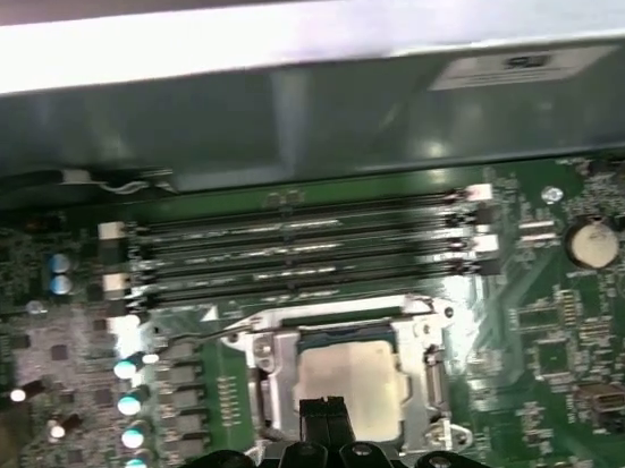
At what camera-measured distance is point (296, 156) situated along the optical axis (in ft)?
0.513

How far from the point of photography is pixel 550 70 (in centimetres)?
9.3

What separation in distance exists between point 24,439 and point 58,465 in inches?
0.71

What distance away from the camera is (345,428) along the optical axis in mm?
130

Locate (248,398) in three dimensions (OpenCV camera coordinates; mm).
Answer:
(-27, 71, 191)

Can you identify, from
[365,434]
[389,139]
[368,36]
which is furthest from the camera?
[365,434]

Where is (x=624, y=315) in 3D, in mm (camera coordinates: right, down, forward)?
(140, 37, 204)

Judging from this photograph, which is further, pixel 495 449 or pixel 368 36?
pixel 495 449

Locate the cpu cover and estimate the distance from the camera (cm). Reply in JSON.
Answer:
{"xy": [427, 357], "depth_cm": 19.1}

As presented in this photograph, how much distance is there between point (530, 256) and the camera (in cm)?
20.1

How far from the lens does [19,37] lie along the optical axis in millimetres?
44

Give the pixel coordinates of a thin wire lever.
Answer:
[203, 335]

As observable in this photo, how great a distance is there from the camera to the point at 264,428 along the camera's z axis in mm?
187

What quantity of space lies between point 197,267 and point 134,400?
0.060 m

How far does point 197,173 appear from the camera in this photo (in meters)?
0.172

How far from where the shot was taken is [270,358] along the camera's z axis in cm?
18.8

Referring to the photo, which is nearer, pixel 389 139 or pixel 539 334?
pixel 389 139

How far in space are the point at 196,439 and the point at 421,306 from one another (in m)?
0.110

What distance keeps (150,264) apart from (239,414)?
0.075 meters
